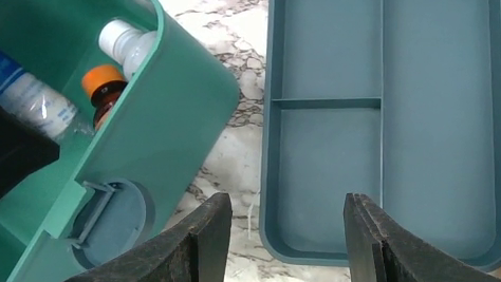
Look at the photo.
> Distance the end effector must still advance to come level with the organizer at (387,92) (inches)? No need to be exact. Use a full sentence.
The fingertips would come level with the organizer at (387,92) after a forward move of 5 in.
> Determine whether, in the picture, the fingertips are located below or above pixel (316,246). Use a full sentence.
The fingertips appear above pixel (316,246) in the picture.
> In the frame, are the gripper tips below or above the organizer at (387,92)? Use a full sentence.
In the frame, the gripper tips are below the organizer at (387,92).
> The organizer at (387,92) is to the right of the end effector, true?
Yes
